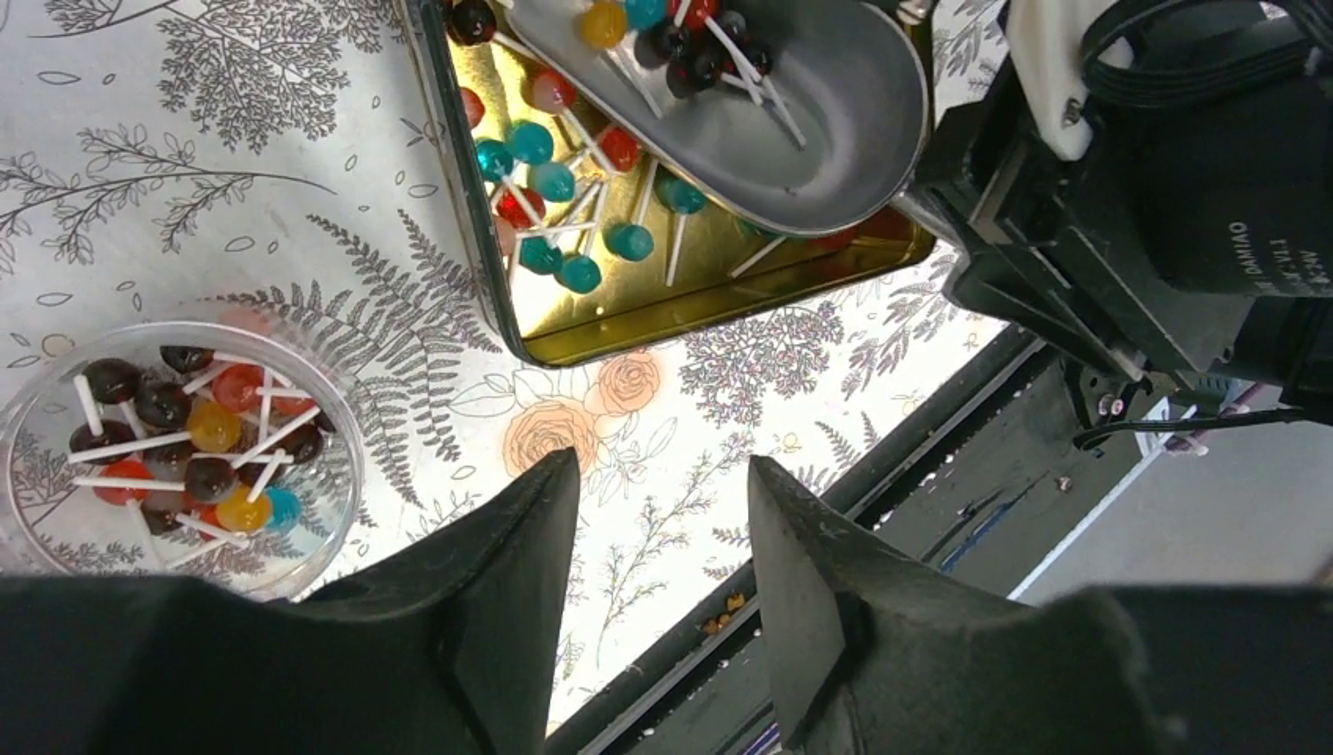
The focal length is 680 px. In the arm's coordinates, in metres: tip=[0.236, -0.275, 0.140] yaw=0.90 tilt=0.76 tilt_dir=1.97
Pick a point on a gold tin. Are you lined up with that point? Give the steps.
Gold tin: pixel (561, 329)
Going straight down, the gripper lands at: (524, 365)
Error right in the picture: about 0.014 m
Error up in the picture: about 0.015 m
Picture right, in the arm's axes = (cos(yaw), sin(yaw)) = (cos(0.90), sin(0.90)) = (0.622, 0.783)
Picture up, in the arm's axes = (-sin(yaw), cos(yaw)) = (-0.783, 0.622)
Move = error right * picture right + error up * picture up = 0.014 * (0.622, 0.783) + 0.015 * (-0.783, 0.622) = (-0.003, 0.020) m
Target = tip + move = (0.236, -0.275) + (-0.003, 0.020) = (0.233, -0.255) m
Length of the move = sqrt((-0.003)^2 + 0.020^2) = 0.02022 m
Lined up (within 0.02 m)? 0.02022 >= 0.02, so no
